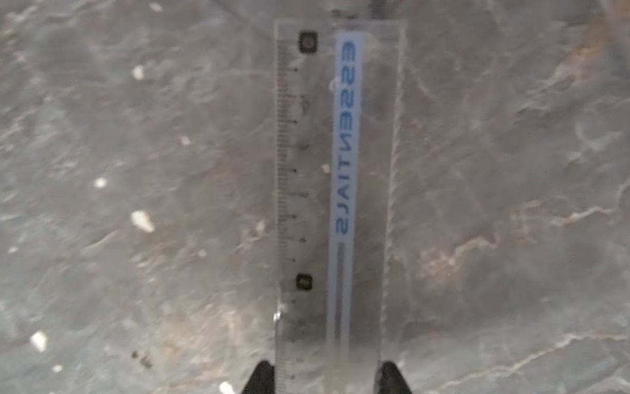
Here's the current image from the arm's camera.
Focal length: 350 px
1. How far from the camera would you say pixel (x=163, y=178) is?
100 mm.
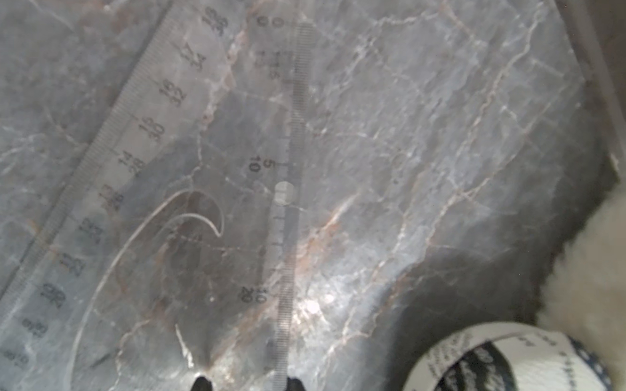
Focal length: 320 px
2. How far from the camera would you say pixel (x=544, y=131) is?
124 mm.
